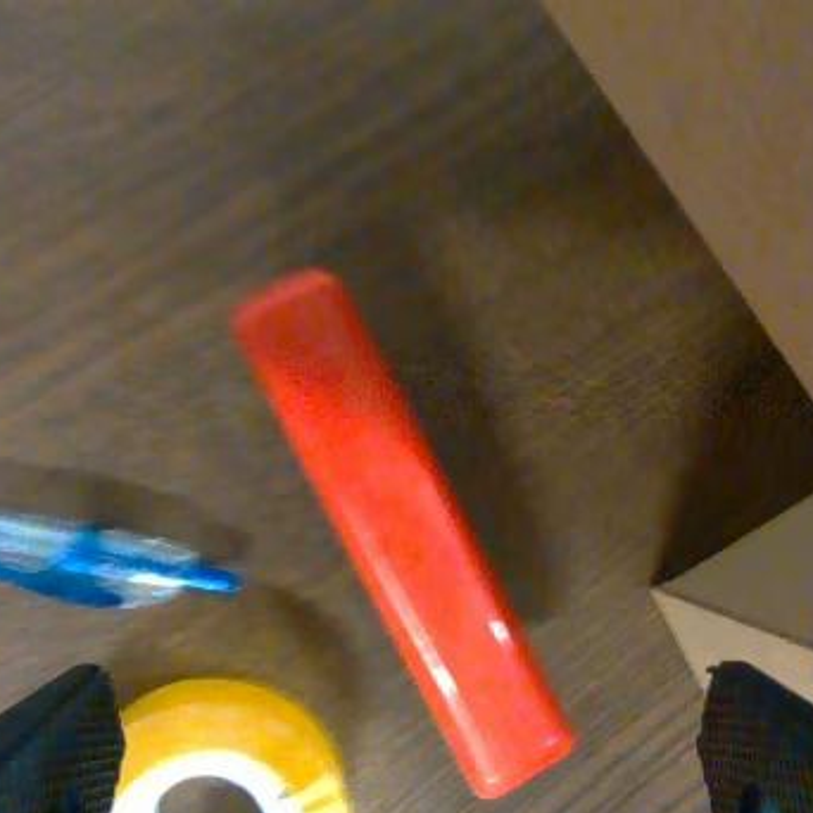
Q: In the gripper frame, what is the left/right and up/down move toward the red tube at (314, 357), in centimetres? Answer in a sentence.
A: The sideways and vertical offset from the gripper's axis to the red tube at (314, 357) is 1.7 centimetres left and 2.6 centimetres up.
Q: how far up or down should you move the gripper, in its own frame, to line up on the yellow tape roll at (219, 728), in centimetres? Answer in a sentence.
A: The gripper's vertical error to the yellow tape roll at (219, 728), expressed in its own frame, is 4.3 centimetres down.
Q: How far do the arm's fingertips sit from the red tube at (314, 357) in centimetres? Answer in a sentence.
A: Right now, the red tube at (314, 357) is 6.0 centimetres from the gripper tips.
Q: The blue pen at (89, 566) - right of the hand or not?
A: no
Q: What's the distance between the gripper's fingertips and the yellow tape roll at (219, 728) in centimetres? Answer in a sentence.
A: Measured from the fingertips, the yellow tape roll at (219, 728) is 6.7 centimetres away.
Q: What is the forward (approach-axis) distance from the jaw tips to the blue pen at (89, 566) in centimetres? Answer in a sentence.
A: In the gripper's forward direction, the gap from the tips to the blue pen at (89, 566) measures 5.3 centimetres.
